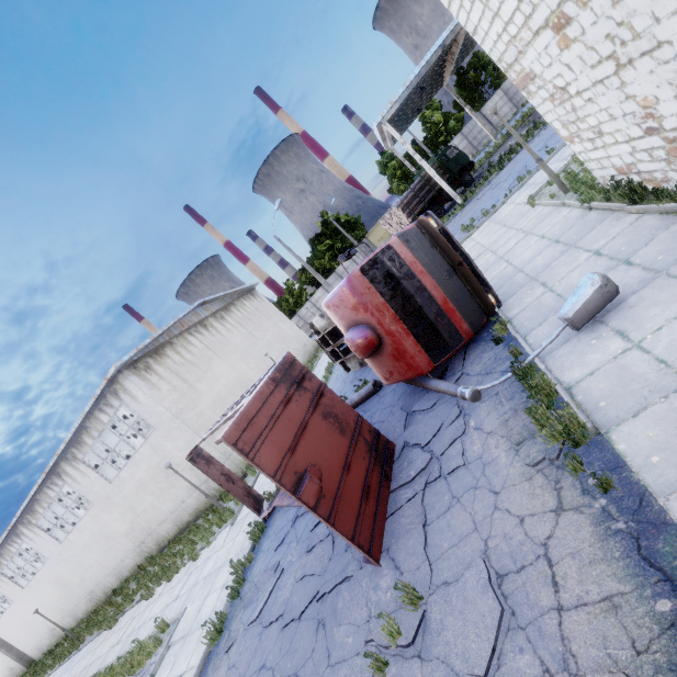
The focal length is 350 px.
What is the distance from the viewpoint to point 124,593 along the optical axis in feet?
65.0

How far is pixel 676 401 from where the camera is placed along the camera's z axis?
366 centimetres

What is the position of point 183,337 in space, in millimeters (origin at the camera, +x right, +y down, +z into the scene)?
(-9259, -64, 20937)

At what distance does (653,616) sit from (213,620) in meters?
9.49

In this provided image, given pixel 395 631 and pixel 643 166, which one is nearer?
pixel 395 631

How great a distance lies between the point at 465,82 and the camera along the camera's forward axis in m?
44.2

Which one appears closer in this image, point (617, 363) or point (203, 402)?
point (617, 363)

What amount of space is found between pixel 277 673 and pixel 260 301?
27060 mm

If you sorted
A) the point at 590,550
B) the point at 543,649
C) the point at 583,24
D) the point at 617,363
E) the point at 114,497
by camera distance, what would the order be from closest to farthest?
1. the point at 543,649
2. the point at 590,550
3. the point at 617,363
4. the point at 583,24
5. the point at 114,497

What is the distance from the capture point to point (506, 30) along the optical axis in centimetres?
657

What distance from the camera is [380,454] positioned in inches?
277

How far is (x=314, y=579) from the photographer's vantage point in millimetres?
6412

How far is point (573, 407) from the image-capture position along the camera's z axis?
445cm

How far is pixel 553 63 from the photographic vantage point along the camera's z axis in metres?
6.23

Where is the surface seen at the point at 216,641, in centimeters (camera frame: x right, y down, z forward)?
(-270, 670, 770)

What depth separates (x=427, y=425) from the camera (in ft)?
23.6

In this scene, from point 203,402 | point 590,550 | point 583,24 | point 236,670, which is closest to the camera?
point 590,550

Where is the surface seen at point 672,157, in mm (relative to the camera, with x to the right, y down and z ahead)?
(5377, -2920, 5716)

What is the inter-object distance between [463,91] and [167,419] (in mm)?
51145

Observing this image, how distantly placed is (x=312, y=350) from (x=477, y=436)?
83.7ft

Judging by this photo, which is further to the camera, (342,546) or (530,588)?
(342,546)

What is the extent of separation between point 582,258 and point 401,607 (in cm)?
709

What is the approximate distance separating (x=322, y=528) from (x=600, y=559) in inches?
220
